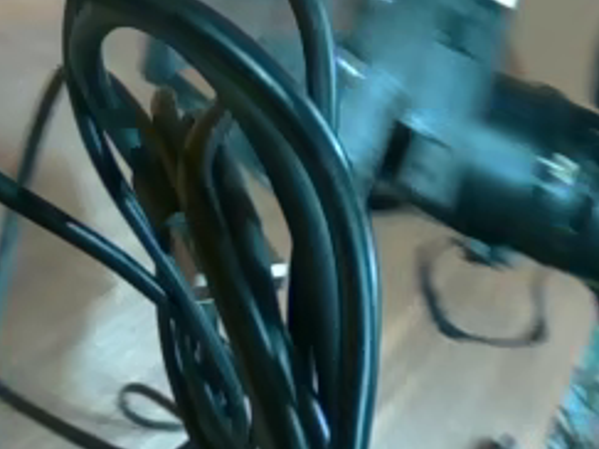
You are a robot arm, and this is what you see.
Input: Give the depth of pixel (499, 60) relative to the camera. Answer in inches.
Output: About 9.0 inches
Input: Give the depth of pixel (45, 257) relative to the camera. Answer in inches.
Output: About 12.5 inches
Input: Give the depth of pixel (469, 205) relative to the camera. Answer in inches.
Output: About 10.0 inches
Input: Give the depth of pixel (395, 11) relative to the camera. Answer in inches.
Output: About 8.2 inches
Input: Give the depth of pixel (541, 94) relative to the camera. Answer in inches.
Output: About 10.2 inches
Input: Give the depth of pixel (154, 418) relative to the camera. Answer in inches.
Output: About 13.1 inches
